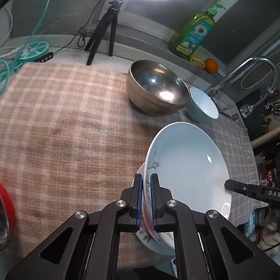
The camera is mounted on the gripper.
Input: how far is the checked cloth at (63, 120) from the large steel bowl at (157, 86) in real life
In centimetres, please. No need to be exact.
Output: 22 cm
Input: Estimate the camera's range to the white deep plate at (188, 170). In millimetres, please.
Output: 177 mm
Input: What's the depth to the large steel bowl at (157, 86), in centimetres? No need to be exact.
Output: 30 cm
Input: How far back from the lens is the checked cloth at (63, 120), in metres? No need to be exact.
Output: 0.20 m
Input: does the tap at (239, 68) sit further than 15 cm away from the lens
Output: yes
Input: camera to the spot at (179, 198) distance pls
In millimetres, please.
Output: 158 mm
